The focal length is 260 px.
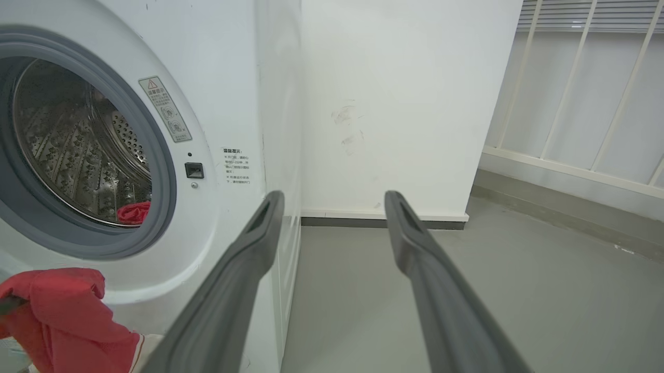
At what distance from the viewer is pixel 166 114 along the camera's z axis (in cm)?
31.5

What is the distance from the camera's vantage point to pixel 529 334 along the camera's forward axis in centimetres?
66.2

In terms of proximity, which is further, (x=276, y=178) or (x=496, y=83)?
(x=496, y=83)

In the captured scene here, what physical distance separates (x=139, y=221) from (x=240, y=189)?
31.4cm

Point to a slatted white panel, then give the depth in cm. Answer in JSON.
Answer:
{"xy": [585, 88], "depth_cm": 117.7}

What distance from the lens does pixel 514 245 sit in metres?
1.022

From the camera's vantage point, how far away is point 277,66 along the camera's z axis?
0.377 m

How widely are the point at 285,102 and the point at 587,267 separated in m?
1.223

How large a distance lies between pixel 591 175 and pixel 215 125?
173.8 cm

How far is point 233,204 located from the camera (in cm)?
34.6

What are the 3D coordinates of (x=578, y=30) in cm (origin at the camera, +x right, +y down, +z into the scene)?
(115.7, -72.0, 112.6)

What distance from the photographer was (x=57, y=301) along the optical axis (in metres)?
0.255

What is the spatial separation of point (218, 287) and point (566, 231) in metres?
1.546

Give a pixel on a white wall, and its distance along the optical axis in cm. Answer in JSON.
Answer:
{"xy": [405, 103], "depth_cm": 89.9}

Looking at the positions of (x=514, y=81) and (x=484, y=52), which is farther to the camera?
(x=514, y=81)

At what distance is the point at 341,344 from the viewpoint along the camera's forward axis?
628mm

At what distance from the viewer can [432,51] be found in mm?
828

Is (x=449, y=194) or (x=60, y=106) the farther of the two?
(x=449, y=194)

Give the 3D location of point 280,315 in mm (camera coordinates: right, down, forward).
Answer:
(-103, 269, 518)
